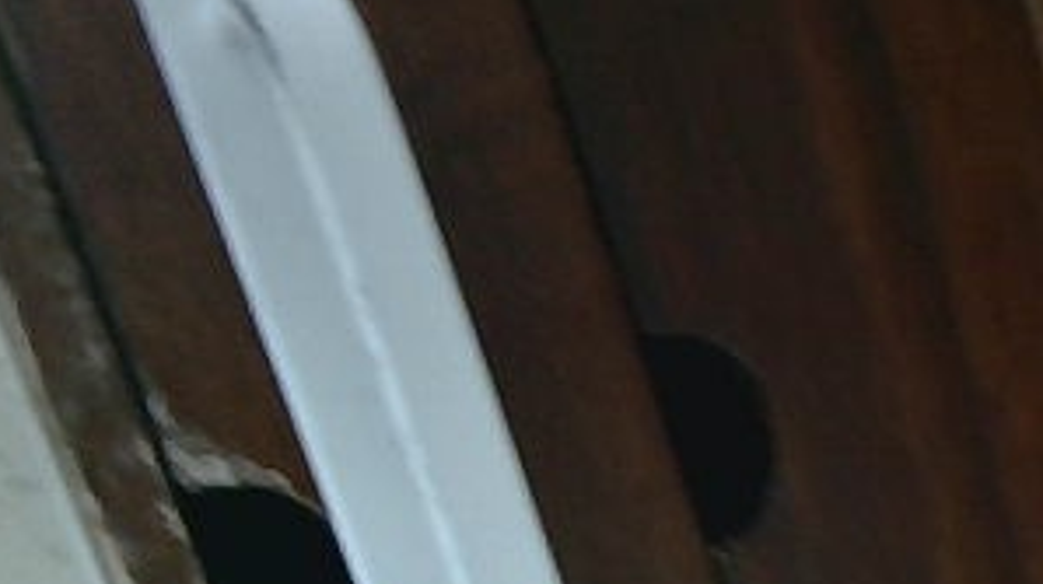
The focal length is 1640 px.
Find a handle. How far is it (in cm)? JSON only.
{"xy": [260, 40], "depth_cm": 22.5}
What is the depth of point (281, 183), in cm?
23.1
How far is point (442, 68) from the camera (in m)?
0.257
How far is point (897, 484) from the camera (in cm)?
30.0
